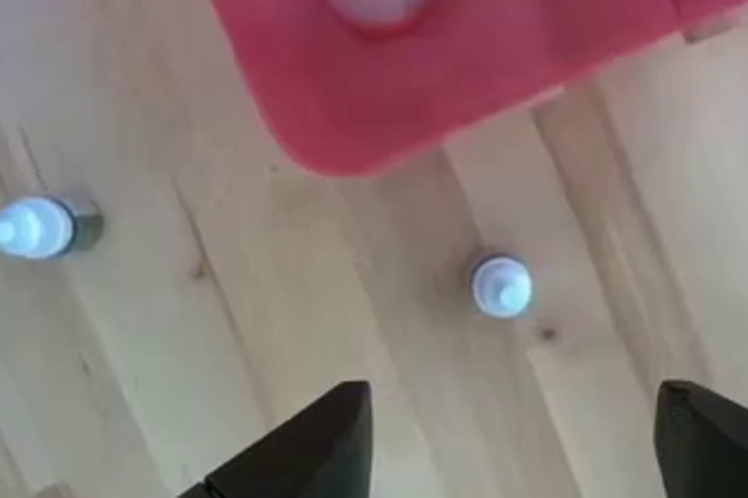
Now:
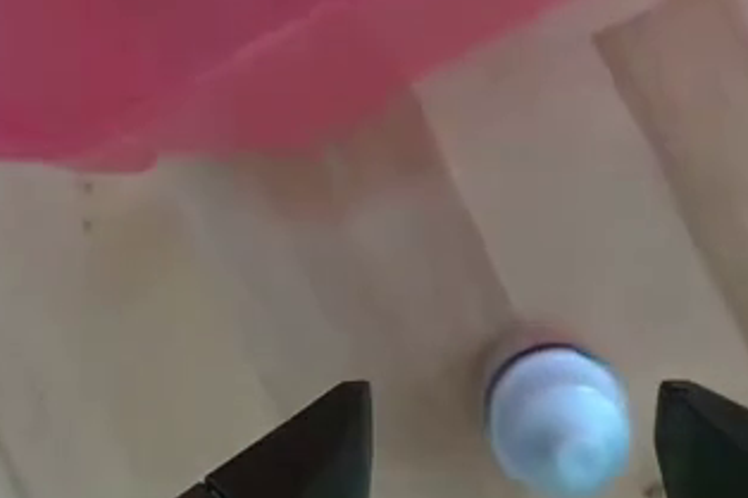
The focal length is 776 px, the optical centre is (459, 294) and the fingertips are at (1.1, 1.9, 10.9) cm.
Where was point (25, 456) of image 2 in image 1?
[234, 299]
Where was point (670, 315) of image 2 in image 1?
[557, 246]
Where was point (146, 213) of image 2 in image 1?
[306, 182]
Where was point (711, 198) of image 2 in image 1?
[581, 192]
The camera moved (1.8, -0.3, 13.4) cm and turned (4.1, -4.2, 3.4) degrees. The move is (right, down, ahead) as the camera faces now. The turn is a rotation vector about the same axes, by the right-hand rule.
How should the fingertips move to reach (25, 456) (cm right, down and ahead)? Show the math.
Match in image 1: (234, 299)
Lens distortion: small
Corrected for the turn = (234, 299) rotated by (-4.1, 4.2, -3.4) degrees = (296, 366)
Shift in x = 296 − 25 = 271 px
Pixels from centre = 296 − 459 = -163 px
Depth = (focal length × move right − pixels from centre × move ahead) / shift = (776 × 1.8 − (-163) × 13.4) / 271 = (1396.8 − (-2184.2)) / 271 = 3581 / 271 = 13.2 cm
Right of the camera = (x − centre x) × depth / focal length = (25 − 459) × 13.2 / 776 = -7.4 cm
Down from the camera = (y − centre y) × depth / focal length = (456 − 294) × 13.2 / 776 = 2.8 cm
From the fingertips = (right, down, depth) − fingertips = (-7.4, 2.8, 13.2) − (1.1, 1.9, 10.9) = (-8.5, 0.9, 2.3) cm
Would the fingertips close on that exact spot? no
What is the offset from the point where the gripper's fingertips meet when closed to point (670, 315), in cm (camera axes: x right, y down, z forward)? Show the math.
Match in image 1: (557, 246)
Lens distortion: small
Corrected for the turn = (557, 246) rotated by (-4.1, 4.2, -3.4) degrees = (614, 294)
Shift in x = 614 − 670 = -56 px
Pixels from centre = 614 − 459 = 155 px
Depth = (focal length × move right − pixels from centre × move ahead) / shift = (776 × 1.8 − 155 × 13.4) / (-56) = (1396.8 − 2077) / (-56) = -680.2 / (-56) = 12.1 cm
Right of the camera = (x − centre x) × depth / focal length = (670 − 459) × 12.1 / 776 = 3.3 cm
Down from the camera = (y − centre y) × depth / focal length = (315 − 294) × 12.1 / 776 = 0.3 cm
From the fingertips = (right, down, depth) − fingertips = (3.3, 0.3, 12.1) − (1.1, 1.9, 10.9) = (2.2, -1.6, 1.2) cm
Would the fingertips close on that exact spot? no
